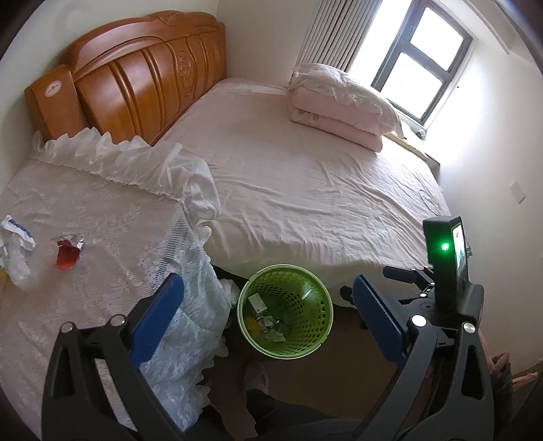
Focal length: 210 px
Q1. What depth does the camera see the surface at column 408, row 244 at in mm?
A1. Looks like 799 millimetres.

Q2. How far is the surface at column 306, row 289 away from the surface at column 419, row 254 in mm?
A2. Estimated: 616 millimetres.

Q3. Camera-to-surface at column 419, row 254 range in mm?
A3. Roughly 785 millimetres.

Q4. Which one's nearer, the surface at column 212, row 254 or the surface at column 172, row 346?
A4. The surface at column 172, row 346.

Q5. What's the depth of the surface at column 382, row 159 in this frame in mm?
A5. The camera is 1185 millimetres from the surface at column 382, row 159.

